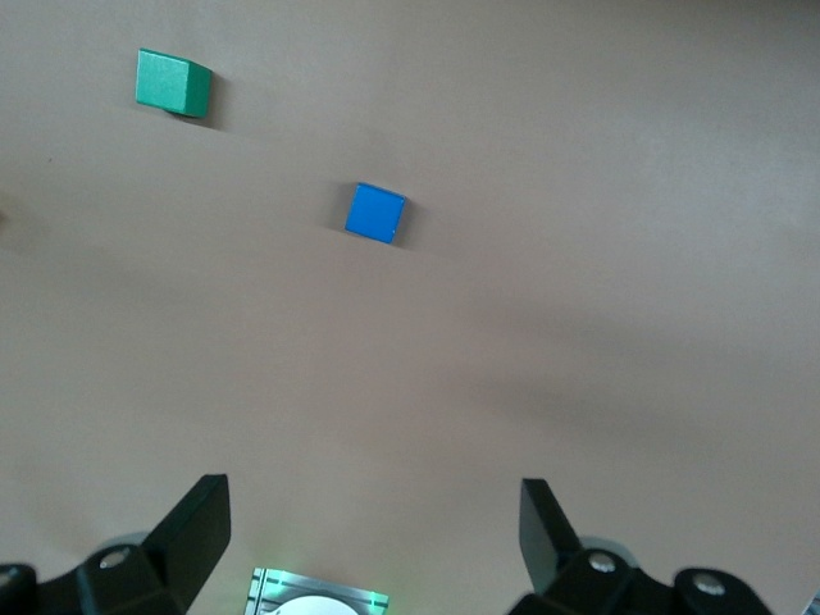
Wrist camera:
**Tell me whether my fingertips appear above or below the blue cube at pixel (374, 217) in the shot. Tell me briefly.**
In the shot, the fingertips are below the blue cube at pixel (374, 217).

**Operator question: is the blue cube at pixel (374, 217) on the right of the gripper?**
no

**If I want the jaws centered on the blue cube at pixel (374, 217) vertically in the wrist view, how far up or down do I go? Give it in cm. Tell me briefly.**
Just 11.3 cm up.

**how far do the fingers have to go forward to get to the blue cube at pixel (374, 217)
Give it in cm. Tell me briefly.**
Something like 35.8 cm.

